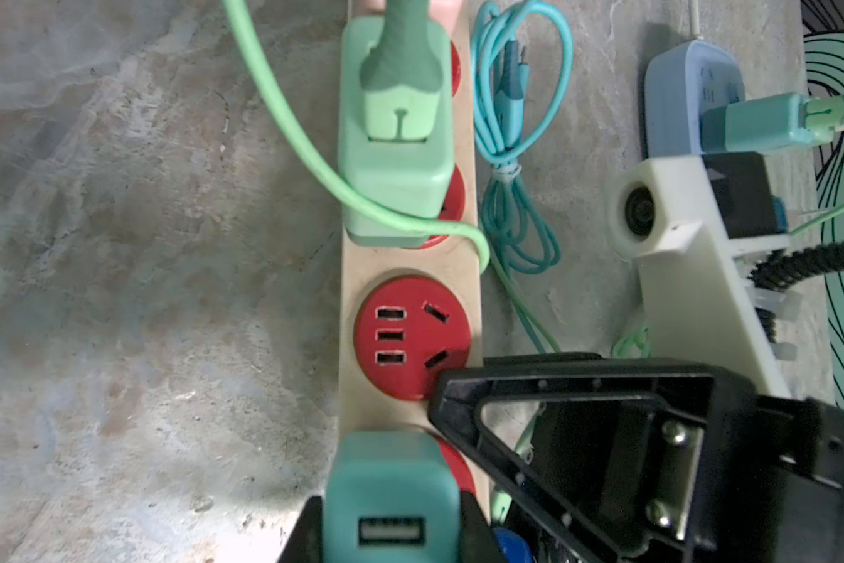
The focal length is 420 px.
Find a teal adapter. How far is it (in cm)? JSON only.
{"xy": [391, 513], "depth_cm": 8.2}
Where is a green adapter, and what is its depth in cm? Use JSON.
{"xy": [399, 171], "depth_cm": 9.5}
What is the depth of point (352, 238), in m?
0.134
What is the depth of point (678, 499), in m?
0.120
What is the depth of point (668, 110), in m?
0.283
